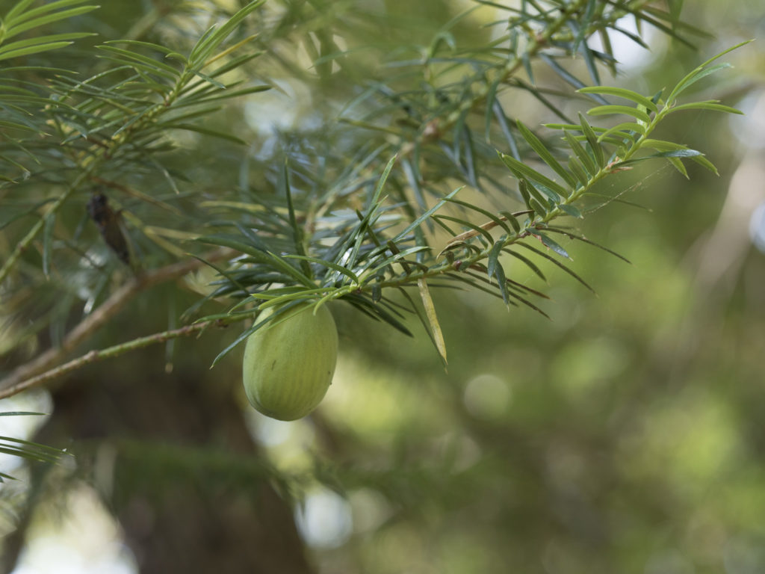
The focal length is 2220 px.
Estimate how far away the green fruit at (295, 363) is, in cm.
51.4
